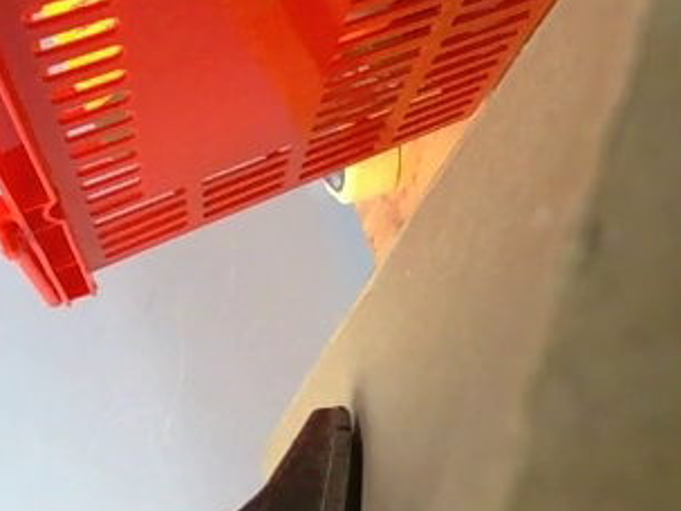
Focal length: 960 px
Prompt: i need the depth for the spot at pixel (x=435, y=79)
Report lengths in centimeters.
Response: I'd say 42.1 cm.

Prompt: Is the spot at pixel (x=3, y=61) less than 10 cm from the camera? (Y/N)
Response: N

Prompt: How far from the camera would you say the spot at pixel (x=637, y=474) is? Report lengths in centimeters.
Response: 5.0 cm.

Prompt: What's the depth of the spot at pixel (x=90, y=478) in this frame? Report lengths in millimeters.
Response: About 801 mm from the camera.

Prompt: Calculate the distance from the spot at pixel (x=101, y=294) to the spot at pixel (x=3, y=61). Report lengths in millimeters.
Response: Best guess: 611 mm.

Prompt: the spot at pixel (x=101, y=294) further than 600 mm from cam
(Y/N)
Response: Y

